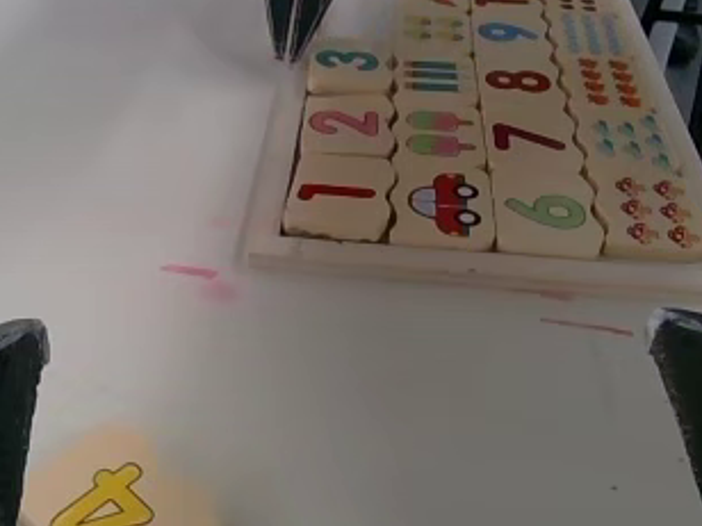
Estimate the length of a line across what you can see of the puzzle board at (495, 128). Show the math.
Actual size ~ 12.8 cm
Edge pixels: (273, 109), (691, 145)
Apparent size = sqrt((691 - 273)**2 + (145 - 109)**2) = 420 px
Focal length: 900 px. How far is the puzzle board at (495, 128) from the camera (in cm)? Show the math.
Depth = focal length * actual size / apparent size = 900 * 12.8 / 420 = 27.4 cm
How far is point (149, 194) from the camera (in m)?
0.26
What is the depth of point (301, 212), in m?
0.24
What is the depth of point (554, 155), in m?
0.26
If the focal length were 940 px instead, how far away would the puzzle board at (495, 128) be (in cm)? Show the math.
Depth = focal length * actual size / apparent size = 940 * 12.8 / 420 = 28.6 cm
